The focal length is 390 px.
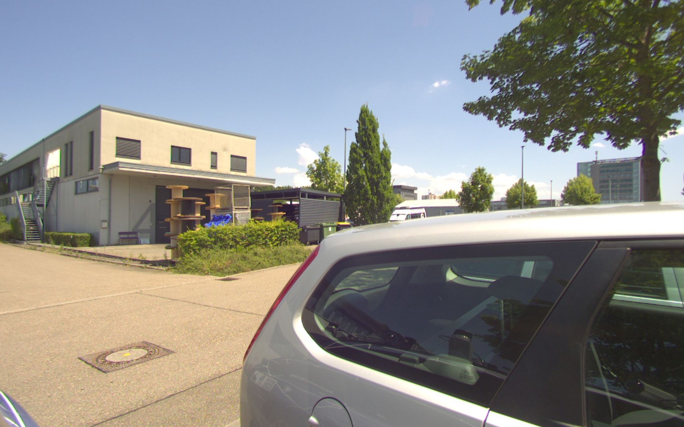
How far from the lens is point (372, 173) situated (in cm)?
2668

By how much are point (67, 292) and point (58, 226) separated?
29530 mm

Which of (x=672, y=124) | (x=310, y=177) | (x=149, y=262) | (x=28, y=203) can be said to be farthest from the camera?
(x=28, y=203)

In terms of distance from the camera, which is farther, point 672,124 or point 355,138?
point 355,138

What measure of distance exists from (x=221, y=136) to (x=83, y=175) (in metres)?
10.4

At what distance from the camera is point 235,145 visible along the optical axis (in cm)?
3316

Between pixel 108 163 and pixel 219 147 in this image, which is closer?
pixel 108 163

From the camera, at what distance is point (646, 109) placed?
26.3 ft

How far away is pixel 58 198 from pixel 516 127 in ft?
117

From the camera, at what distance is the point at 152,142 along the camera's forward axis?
27.9 metres

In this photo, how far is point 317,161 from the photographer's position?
35039 mm

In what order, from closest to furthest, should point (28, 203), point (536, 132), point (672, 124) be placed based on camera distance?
point (672, 124)
point (536, 132)
point (28, 203)

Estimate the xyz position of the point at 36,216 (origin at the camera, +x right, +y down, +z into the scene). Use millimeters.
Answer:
(-25897, 223, 32217)

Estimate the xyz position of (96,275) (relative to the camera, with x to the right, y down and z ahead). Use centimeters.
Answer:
(-757, 186, 1177)

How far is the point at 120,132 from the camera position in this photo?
26.2 meters

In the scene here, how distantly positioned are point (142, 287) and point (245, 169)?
25759 mm

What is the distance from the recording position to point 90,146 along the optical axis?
27061 millimetres

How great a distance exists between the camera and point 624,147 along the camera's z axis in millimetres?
10560

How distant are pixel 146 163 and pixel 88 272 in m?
16.5

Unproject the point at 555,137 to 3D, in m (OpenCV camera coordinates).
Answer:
(5.71, -1.98, 10.76)

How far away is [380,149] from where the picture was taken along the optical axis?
28.1m

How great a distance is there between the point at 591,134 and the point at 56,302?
41.8 ft

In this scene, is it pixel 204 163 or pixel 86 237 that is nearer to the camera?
pixel 86 237
